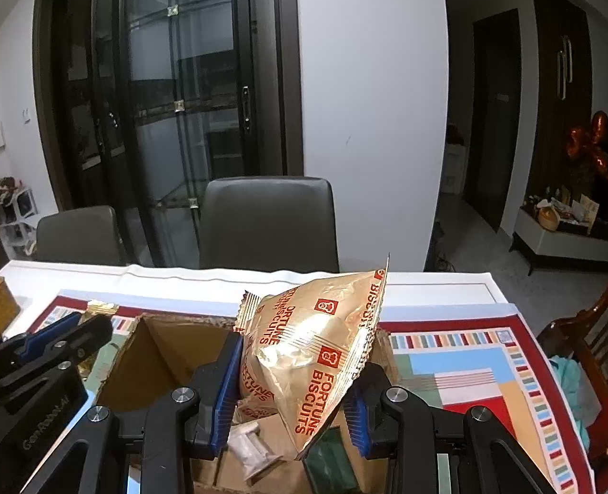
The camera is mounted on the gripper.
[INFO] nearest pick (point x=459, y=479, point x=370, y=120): point x=459, y=479
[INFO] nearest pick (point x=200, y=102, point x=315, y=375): point x=315, y=375
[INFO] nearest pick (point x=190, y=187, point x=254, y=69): point x=254, y=69
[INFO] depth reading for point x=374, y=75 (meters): 0.960
